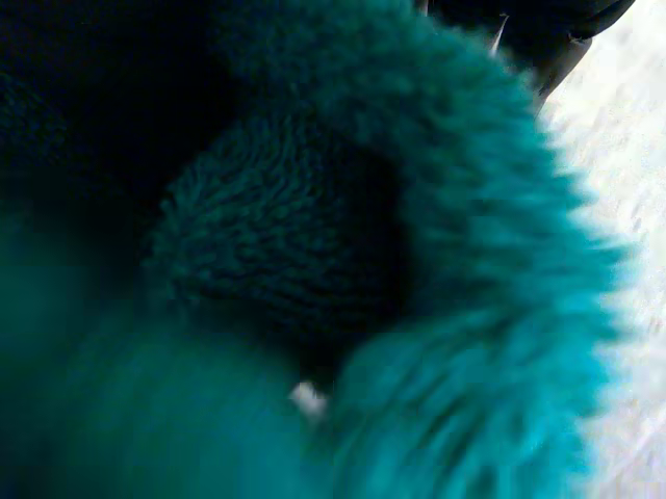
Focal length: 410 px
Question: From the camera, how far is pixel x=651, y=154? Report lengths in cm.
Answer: Relative to the camera, pixel x=651, y=154 sits at a depth of 55.4 cm.

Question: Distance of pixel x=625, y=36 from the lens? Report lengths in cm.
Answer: In camera coordinates, pixel x=625, y=36 has a depth of 53.7 cm.

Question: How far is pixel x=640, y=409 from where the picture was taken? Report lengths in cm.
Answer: The distance between the lens and pixel x=640, y=409 is 58.2 cm.

